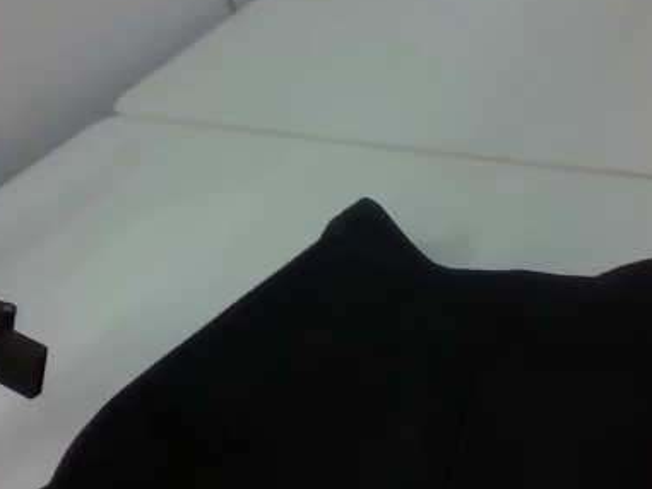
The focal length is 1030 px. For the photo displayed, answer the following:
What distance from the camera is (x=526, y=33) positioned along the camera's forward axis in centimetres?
71.5

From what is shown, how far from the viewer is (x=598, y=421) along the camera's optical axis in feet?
1.282

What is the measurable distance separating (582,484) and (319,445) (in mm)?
109

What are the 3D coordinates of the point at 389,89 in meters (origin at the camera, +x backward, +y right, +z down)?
(-0.724, 0.044, -0.108)

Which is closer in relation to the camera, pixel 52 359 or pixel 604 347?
pixel 604 347

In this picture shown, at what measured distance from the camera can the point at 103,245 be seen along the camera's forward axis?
69.3 cm

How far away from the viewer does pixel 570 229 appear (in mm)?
510

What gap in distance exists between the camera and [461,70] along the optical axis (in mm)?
705

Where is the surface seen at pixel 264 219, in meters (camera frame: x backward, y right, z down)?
(-0.637, -0.038, -0.015)

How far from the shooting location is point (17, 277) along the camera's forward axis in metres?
0.700

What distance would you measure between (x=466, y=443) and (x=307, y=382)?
0.276 ft

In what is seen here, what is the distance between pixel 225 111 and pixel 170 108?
0.242 feet

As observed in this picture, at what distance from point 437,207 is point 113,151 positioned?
345 millimetres

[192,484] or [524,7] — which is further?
[524,7]

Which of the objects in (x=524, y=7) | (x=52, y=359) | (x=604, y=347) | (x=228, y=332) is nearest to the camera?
(x=604, y=347)

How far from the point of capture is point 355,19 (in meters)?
0.860

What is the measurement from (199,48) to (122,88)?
82 mm

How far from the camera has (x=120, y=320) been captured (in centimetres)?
60.0

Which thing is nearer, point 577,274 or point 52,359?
point 577,274

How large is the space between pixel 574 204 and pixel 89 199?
0.382 meters

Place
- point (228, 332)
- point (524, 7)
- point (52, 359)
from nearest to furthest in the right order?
point (228, 332) < point (52, 359) < point (524, 7)

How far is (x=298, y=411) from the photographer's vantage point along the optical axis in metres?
0.445

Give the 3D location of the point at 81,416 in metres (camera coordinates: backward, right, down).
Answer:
(-0.535, -0.127, 0.090)
